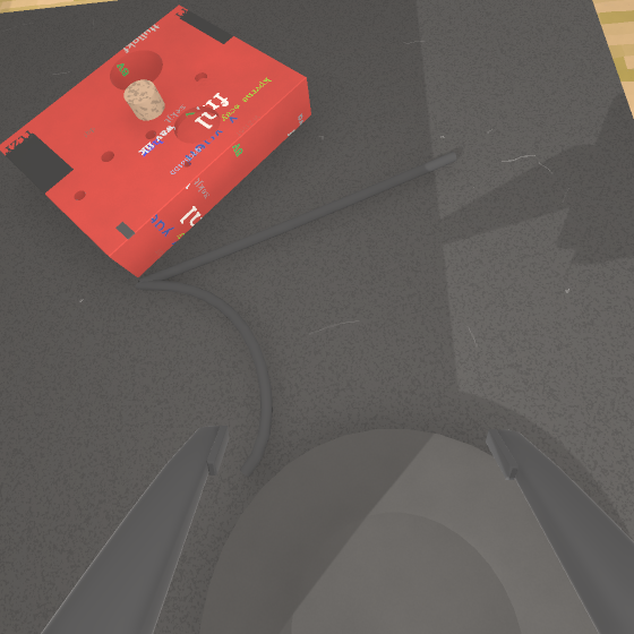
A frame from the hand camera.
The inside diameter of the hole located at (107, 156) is 0.3 inches.
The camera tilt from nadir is 19°.
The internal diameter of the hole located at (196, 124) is 1.2 inches.
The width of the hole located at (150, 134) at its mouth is 0.3 inches.
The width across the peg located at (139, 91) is 0.8 inches.
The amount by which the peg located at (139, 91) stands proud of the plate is 0.5 inches.
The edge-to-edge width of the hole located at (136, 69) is 1.5 inches.
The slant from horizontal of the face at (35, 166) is 0°.
